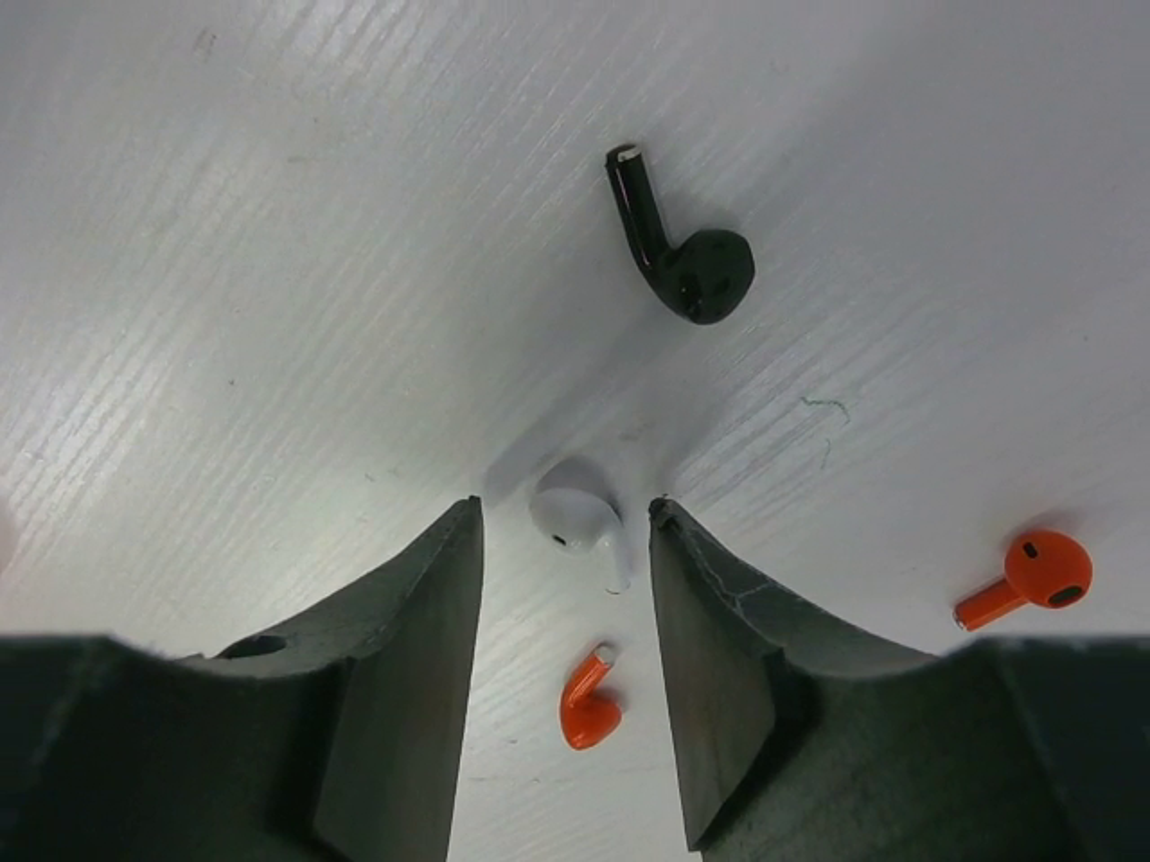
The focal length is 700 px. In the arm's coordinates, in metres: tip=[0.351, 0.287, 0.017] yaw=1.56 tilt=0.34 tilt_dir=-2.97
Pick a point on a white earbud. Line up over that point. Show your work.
White earbud: pixel (577, 509)
Where the gripper would land: (566, 512)
Error right in the image ≈ 0.003 m
Error up in the image ≈ 0.001 m
Image right, in the arm's axes = (cos(yaw), sin(yaw)) = (cos(1.56), sin(1.56)) = (0.011, 1.000)
Image up, in the arm's axes = (-sin(yaw), cos(yaw)) = (-1.000, 0.011)
Move = error right × image right + error up × image up = 0.003 × (0.011, 1.000) + 0.001 × (-1.000, 0.011) = (-0.001, 0.003) m
Goal = tip + move = (0.351, 0.287) + (-0.001, 0.003) = (0.350, 0.290) m
Length of the move = √((-0.001)² + 0.003²) = 0.003 m
Lined up already (within 0.02 m)? 0.003 < 0.02, so yes
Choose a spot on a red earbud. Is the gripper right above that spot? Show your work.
Red earbud: pixel (590, 703)
Where the gripper would land: (566, 512)
Error right in the image ≈ 0.007 m
Error up in the image ≈ -0.067 m
Image right, in the arm's axes = (cos(yaw), sin(yaw)) = (cos(1.56), sin(1.56)) = (0.011, 1.000)
Image up, in the arm's axes = (-sin(yaw), cos(yaw)) = (-1.000, 0.011)
Move = error right × image right + error up × image up = 0.007 × (0.011, 1.000) + (-0.067) × (-1.000, 0.011) = (0.067, 0.006) m
Goal = tip + move = (0.351, 0.287) + (0.067, 0.006) = (0.418, 0.293) m
Length of the move = √(0.067² + 0.006²) = 0.067 m
Lined up (within 0.02 m)? 0.067 ≥ 0.02, so no
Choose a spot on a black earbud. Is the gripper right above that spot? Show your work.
Black earbud: pixel (685, 264)
Where the gripper would land: (566, 512)
Error right in the image ≈ 0.020 m
Error up in the image ≈ 0.056 m
Image right, in the arm's axes = (cos(yaw), sin(yaw)) = (cos(1.56), sin(1.56)) = (0.011, 1.000)
Image up, in the arm's axes = (-sin(yaw), cos(yaw)) = (-1.000, 0.011)
Move = error right × image right + error up × image up = 0.020 × (0.011, 1.000) + 0.056 × (-1.000, 0.011) = (-0.056, 0.021) m
Goal = tip + move = (0.351, 0.287) + (-0.056, 0.021) = (0.295, 0.308) m
Length of the move = √((-0.056)² + 0.021²) = 0.060 m
Lined up (within 0.02 m)? 0.060 ≥ 0.02, so no
